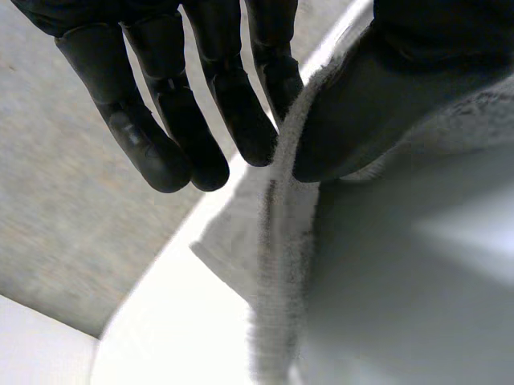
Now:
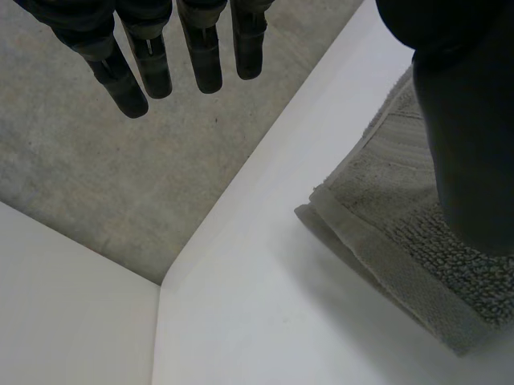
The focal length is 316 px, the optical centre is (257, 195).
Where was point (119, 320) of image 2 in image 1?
out of view
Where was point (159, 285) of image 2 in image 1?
[98, 338]
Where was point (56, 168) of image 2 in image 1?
out of view
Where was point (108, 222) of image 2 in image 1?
[40, 268]
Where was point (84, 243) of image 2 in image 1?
[9, 293]
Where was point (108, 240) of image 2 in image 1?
[39, 288]
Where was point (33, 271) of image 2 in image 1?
out of view
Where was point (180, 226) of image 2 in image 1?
[125, 270]
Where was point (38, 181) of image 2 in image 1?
out of view
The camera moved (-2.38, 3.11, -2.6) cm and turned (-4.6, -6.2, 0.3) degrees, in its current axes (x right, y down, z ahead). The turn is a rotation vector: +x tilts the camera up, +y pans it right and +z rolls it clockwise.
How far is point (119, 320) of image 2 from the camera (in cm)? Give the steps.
In image 1: out of view, so can't triangulate
Depth by eye ≈ 48.2 cm
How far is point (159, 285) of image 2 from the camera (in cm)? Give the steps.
In image 1: (98, 338)
Lens distortion: small
With the camera's turn undone = (98, 338) rotated by (4.6, 6.2, -0.3) degrees = (144, 303)
Shift in y = 303 − 285 = 18 px
Pixels from centre = 303 − 195 = 108 px
Depth = (focal length × move down − pixels from centre × move ahead) / shift = (316 × 3.11 − 108 × (-2.6)) / 18 = (982.76 − (-280.8)) / 18 = 1263.56 / 18 = 70.2 cm
